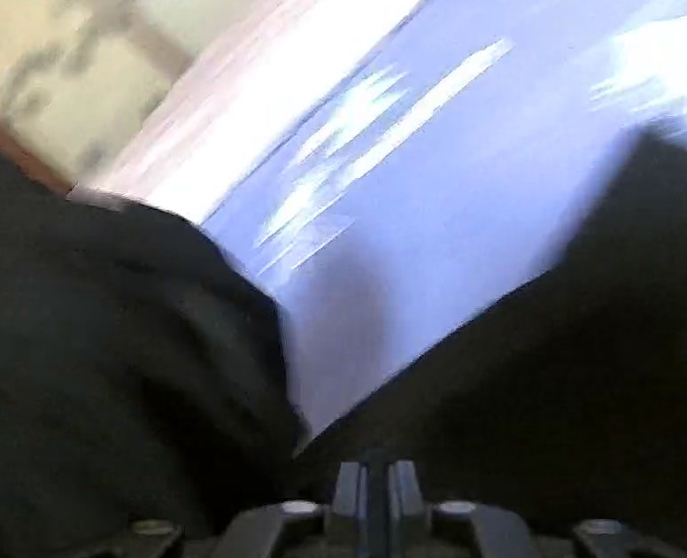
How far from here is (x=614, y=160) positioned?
329 millimetres

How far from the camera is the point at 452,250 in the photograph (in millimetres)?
402

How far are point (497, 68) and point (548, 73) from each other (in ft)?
0.253

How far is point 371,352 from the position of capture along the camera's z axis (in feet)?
1.311

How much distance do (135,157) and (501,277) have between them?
130.0cm

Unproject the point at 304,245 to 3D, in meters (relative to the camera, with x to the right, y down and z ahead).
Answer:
(-0.035, -0.030, 0.592)

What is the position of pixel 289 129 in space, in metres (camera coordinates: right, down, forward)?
(-0.075, -0.205, 0.893)

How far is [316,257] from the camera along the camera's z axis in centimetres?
55.7

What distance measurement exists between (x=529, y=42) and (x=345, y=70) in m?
0.387

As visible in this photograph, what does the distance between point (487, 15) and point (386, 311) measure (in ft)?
1.190

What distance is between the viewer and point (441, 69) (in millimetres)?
610

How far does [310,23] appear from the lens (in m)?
0.870

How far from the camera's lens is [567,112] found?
397 millimetres

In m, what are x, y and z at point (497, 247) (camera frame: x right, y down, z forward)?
(0.087, -0.018, 0.365)

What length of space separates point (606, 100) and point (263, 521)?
357mm

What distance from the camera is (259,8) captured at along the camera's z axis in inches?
55.46

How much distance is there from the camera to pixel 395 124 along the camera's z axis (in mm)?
607

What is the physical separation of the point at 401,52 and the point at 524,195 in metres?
0.423
